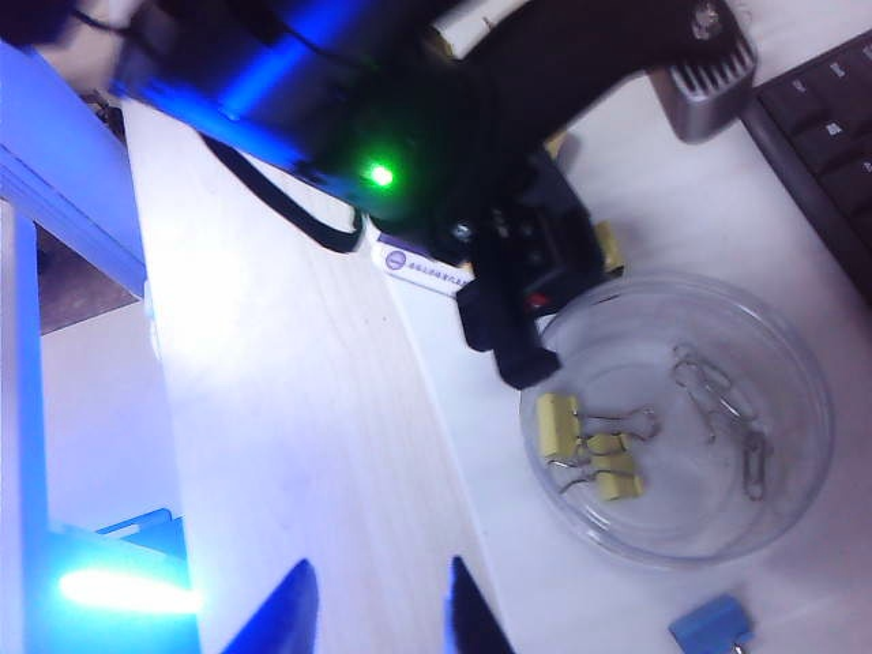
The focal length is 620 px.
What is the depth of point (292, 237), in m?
0.402
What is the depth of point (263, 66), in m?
0.143
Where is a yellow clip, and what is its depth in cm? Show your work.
Location: (555, 409)
Edge pixels: (559, 395), (559, 458)
Size in the image = 458 - 395 = 63 px
Actual size ~ 2.6 cm
Depth = focal length * actual size / size in the image = 620 * 2.6 / 63 = 25.6 cm
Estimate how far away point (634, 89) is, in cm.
33.5
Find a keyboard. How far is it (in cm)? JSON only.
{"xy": [807, 119], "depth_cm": 28.6}
